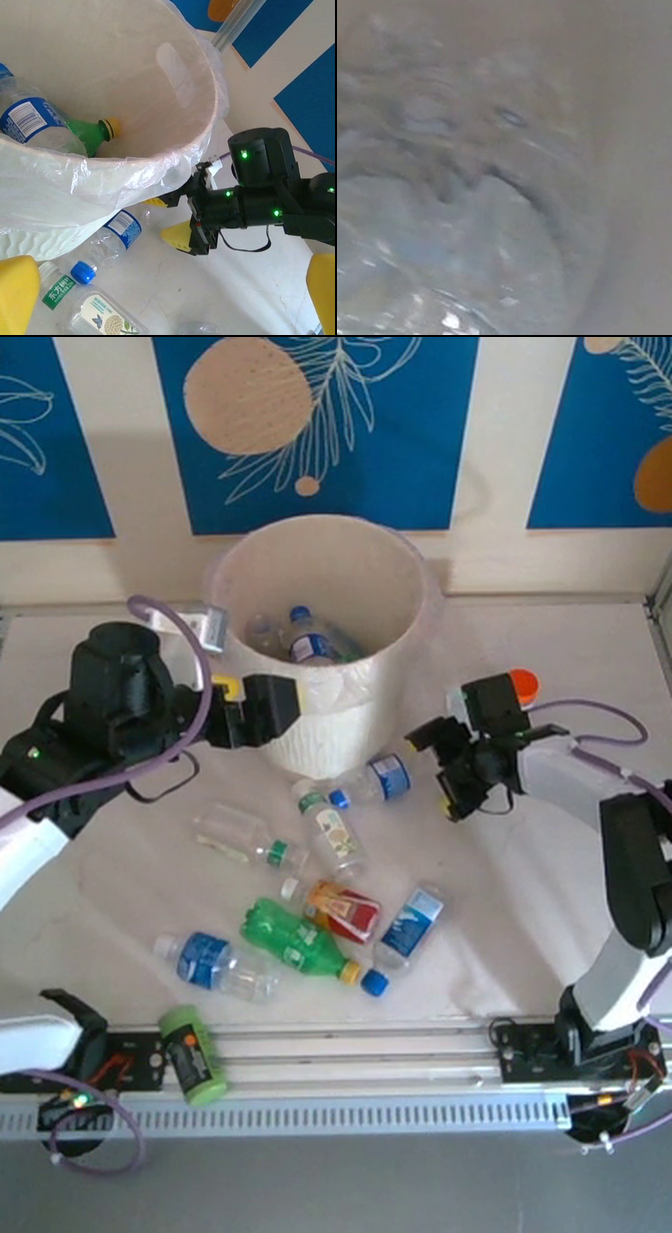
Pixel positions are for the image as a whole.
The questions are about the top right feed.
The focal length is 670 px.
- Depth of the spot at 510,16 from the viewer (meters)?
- 0.125 m
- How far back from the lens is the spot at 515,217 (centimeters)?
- 9.9 cm
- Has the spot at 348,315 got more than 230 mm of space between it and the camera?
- no
